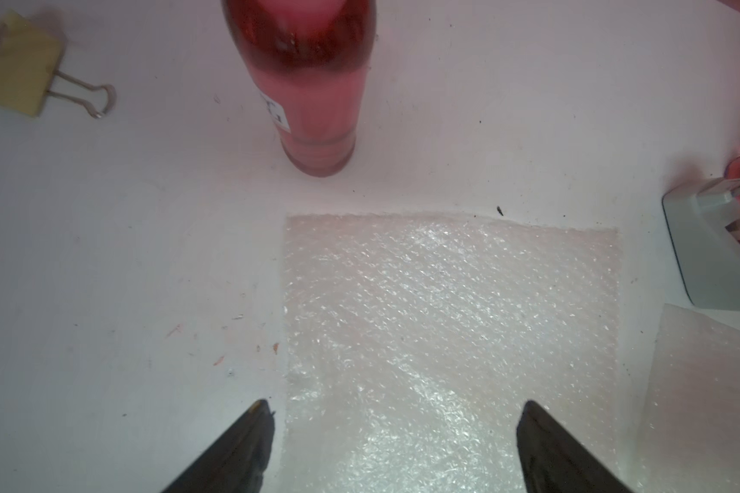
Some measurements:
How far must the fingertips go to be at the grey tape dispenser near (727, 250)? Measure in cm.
Approx. 36.0 centimetres.
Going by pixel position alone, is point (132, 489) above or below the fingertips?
Below.
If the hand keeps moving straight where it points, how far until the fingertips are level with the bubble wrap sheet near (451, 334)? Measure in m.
Approx. 0.127 metres.
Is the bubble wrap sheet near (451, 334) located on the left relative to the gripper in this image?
No.
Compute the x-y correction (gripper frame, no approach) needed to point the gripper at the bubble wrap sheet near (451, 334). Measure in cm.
5.1 centimetres to the right, 7.9 centimetres down.
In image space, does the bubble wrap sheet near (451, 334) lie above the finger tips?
Yes.
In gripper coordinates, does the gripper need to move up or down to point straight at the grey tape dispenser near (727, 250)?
Down.
